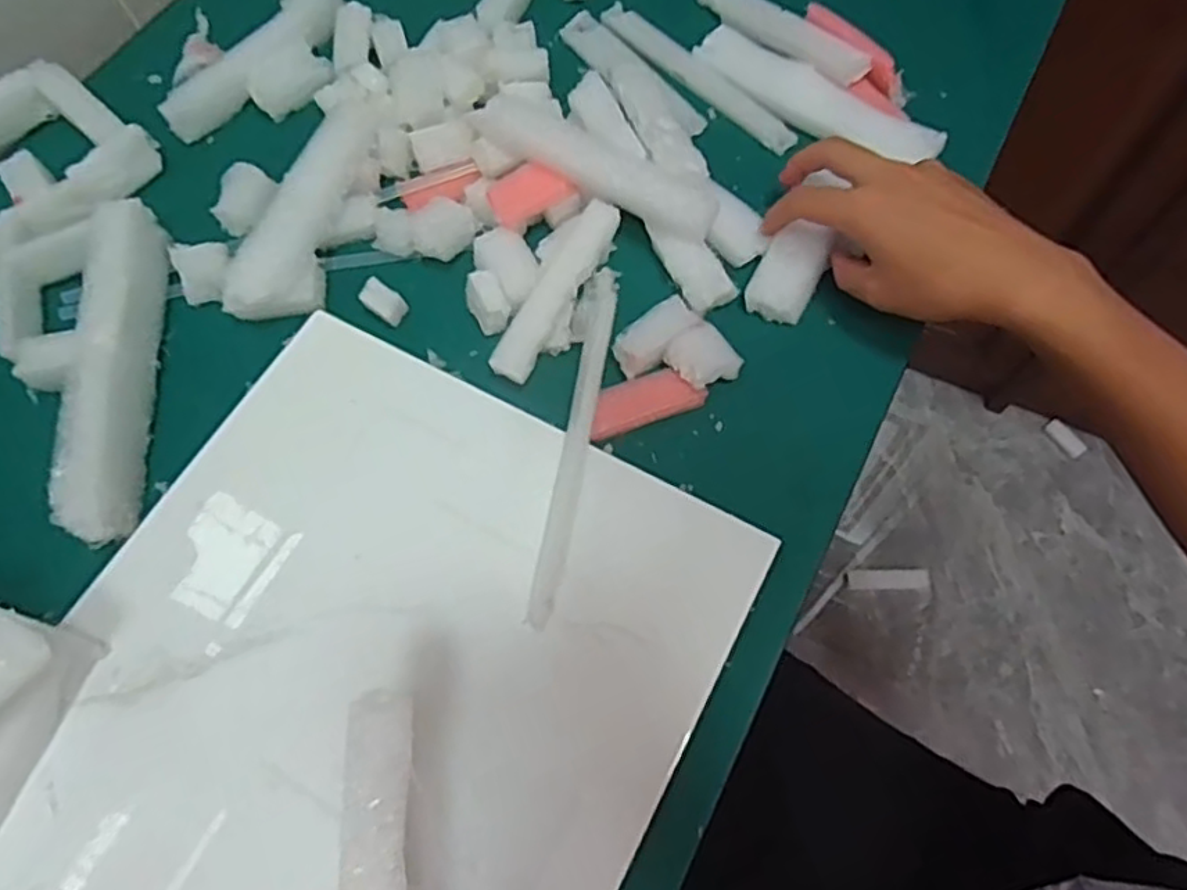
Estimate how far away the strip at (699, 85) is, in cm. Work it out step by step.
Edge pixels: (607, 11), (792, 147)
Physical size ~ 15.6 cm
Size in pixels = sqrt((792 - 607)**2 + (147 - 11)**2) = 230 px
Focal length ~ 810 px
Distance = focal length * physical size / size in pixels = 810 * 15.6 / 230 = 54.9 cm
